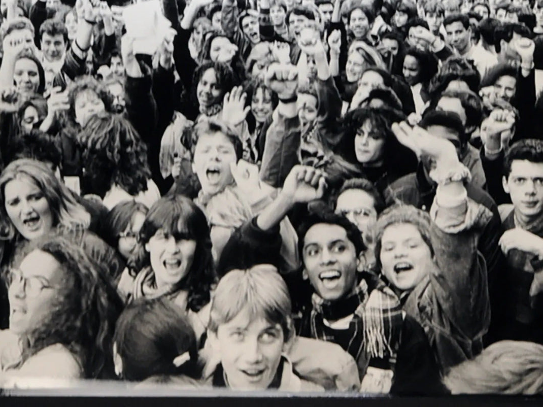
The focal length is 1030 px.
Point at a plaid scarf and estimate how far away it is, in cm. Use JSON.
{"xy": [370, 317], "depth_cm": 323.0}
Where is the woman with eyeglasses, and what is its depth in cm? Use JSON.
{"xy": [37, 318], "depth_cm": 323.0}
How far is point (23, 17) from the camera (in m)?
3.251
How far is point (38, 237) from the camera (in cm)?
324.5
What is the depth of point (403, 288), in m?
3.243
